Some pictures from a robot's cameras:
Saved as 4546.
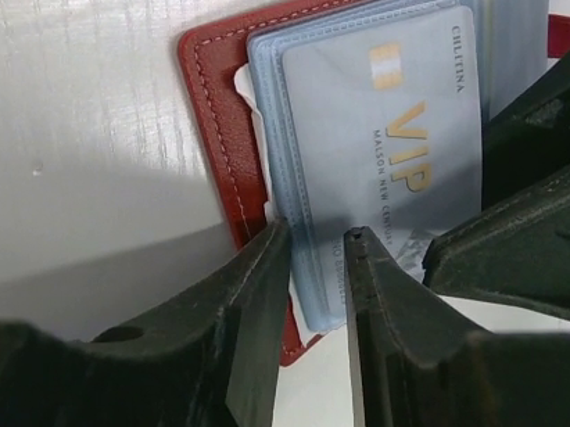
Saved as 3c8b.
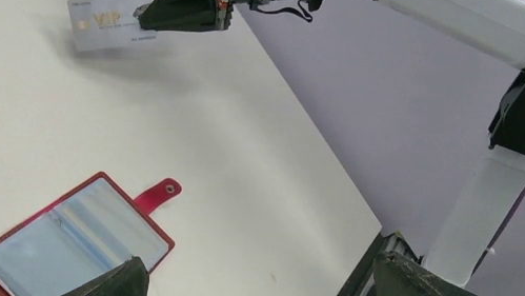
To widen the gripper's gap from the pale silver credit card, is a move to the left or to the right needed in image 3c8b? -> Right
